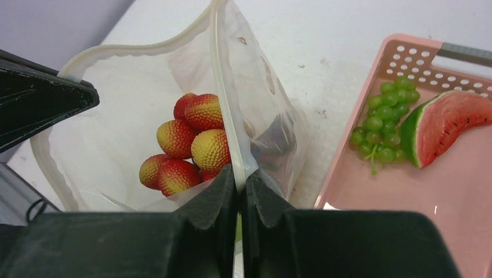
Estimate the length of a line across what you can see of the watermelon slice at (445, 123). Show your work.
Actual size ≈ 5.9 cm
Opposite edges: (430, 100), (456, 139)
Apparent size = √((456 - 430)² + (139 - 100)²) = 47 px
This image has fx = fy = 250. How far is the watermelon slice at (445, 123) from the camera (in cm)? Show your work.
Distance from the camera = focal length × actual size / apparent size = 250 × 5.9 / 47 = 31.4 cm
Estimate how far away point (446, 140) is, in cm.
31.0
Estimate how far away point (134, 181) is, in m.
0.369
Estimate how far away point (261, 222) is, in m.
0.066
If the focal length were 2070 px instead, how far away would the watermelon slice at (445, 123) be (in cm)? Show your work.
Distance from the camera = focal length × actual size / apparent size = 2070 × 5.9 / 47 = 259.9 cm
